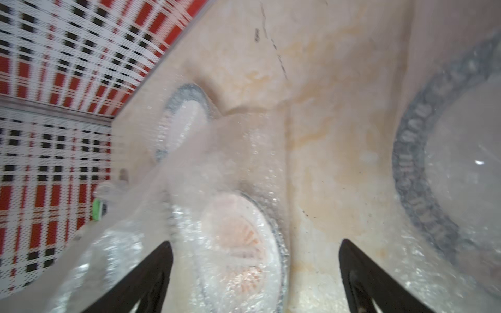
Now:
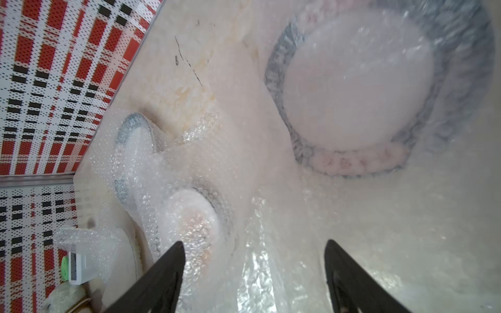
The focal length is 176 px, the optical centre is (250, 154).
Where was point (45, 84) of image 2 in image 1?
[102, 24]
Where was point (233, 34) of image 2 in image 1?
[355, 24]
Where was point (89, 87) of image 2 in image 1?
[145, 36]
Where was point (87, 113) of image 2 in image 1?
[136, 62]
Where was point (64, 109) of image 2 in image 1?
[116, 54]
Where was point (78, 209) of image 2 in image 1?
[112, 153]
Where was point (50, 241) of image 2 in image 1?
[85, 177]
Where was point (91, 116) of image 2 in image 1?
[139, 67]
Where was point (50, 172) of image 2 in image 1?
[92, 111]
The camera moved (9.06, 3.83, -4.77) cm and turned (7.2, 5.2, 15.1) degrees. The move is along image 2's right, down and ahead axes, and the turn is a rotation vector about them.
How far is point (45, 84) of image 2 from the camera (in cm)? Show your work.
Match in image 1: (102, 24)
Lens distortion: small, but non-square pixels can throw off triangulation
Estimated depth: about 47.5 cm
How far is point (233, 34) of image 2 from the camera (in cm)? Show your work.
Match in image 1: (355, 24)
Lens distortion: small, but non-square pixels can throw off triangulation
Estimated depth: about 27.1 cm
